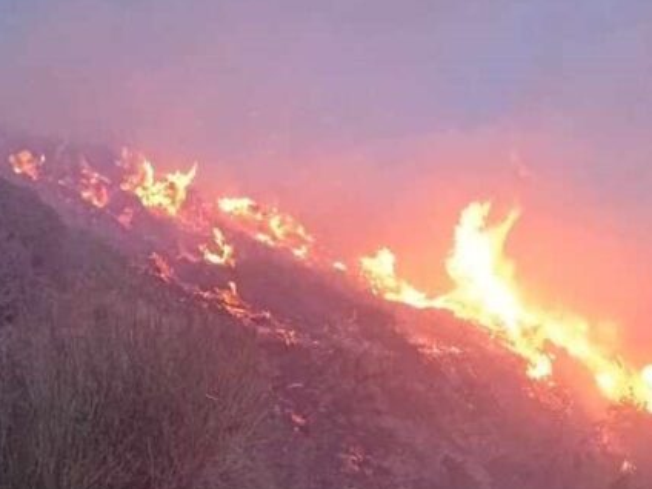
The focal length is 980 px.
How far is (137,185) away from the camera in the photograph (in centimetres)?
3181

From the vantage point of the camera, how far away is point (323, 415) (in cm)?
1540

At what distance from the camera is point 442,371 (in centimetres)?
1934

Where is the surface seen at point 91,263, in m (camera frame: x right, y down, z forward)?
(-3.94, 0.32, 16.75)

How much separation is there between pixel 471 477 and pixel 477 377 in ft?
16.9

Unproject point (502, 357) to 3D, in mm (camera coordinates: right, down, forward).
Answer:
(4158, 2671, 23110)

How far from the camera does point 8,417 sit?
6492 millimetres

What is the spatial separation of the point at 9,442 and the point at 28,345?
158cm

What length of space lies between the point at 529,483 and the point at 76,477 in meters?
11.3

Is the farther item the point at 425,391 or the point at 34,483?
the point at 425,391

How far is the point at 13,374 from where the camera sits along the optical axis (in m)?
7.09

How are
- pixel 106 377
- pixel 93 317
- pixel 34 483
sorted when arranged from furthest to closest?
pixel 93 317 > pixel 106 377 > pixel 34 483

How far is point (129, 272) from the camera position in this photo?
57.8 ft

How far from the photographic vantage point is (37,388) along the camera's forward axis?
6.67 m

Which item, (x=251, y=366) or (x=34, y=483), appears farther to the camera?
(x=251, y=366)

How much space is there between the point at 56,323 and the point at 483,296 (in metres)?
22.4

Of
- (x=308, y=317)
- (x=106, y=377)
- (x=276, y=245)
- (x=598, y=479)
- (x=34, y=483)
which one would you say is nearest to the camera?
(x=34, y=483)

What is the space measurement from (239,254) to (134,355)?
1661cm

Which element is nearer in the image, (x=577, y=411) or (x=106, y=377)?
(x=106, y=377)

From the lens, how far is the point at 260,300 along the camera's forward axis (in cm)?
2020

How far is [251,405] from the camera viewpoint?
8.52 metres

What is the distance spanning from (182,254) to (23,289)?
9076 millimetres

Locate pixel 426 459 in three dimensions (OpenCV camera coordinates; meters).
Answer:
(1.57, 3.34, 15.27)
